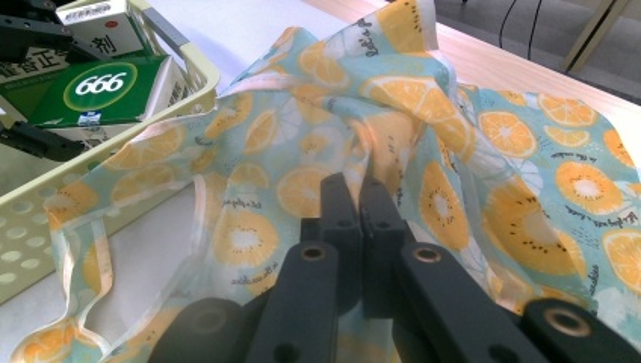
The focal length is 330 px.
Q1. How much distance separates the camera from pixel 52,79? Roughly is fine.
A1. roughly 27 centimeters

Q2. I'd like to know which is nearer the camera: pixel 619,256 or pixel 567,88.
A2. pixel 619,256

Q3. How far back from the lens is pixel 203,76? Roughly is fine.
A3. roughly 24 centimeters

Q4. Can you tell me whether pixel 50,74 or pixel 47,241 is closer to the camera?
A4. pixel 47,241

